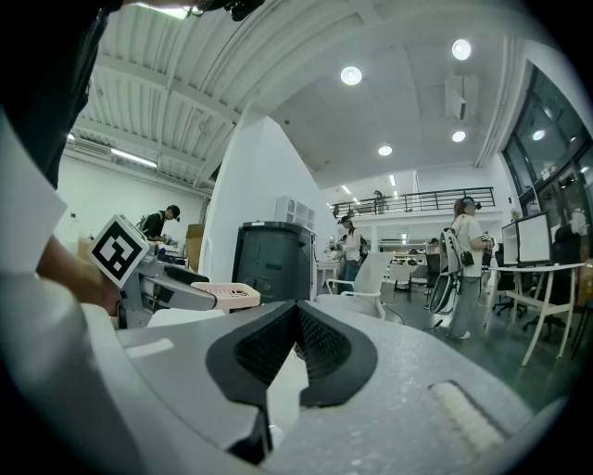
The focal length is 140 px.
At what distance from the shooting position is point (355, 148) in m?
4.732

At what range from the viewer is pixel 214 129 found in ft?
5.814

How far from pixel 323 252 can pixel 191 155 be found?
4.025 meters

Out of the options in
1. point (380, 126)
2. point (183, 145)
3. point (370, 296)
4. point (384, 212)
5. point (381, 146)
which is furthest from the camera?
point (384, 212)

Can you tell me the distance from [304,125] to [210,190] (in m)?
3.775

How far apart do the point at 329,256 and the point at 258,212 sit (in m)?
2.402

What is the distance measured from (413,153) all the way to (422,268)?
466.4 cm

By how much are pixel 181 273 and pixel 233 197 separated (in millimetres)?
1031

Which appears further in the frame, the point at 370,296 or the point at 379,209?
the point at 379,209

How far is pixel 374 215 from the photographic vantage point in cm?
515.8

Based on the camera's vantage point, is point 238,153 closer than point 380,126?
Yes

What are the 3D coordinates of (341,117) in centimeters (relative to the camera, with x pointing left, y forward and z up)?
(-143.1, 360.7, 373.7)

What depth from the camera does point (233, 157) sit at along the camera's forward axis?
1089 mm

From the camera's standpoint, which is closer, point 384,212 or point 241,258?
point 241,258

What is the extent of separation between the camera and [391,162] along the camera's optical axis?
474.1 centimetres

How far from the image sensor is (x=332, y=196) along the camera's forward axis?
6.670 meters

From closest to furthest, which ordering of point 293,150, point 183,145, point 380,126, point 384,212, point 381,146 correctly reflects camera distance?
1. point 183,145
2. point 293,150
3. point 380,126
4. point 381,146
5. point 384,212

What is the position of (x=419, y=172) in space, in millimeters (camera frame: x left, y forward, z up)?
(-4866, 4246, 2472)

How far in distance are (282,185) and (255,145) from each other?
1470mm

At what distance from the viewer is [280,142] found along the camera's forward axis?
273.5cm

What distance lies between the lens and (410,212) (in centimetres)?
431.7

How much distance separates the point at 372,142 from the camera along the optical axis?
13.937 feet

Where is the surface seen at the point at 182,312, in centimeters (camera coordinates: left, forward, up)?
(47.8, 45.0, -32.7)
